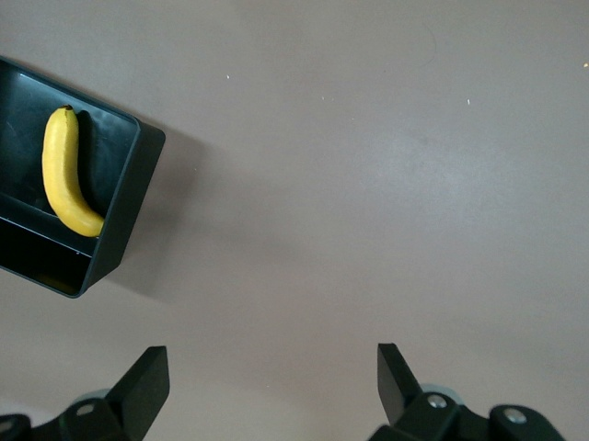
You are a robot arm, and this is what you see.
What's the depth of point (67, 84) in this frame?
about 50.1cm

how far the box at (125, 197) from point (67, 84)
about 20.4cm

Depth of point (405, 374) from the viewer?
about 12.1cm

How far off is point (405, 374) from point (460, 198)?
about 42.6cm

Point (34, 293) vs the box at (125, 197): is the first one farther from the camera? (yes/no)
yes

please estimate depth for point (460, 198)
about 49.3cm

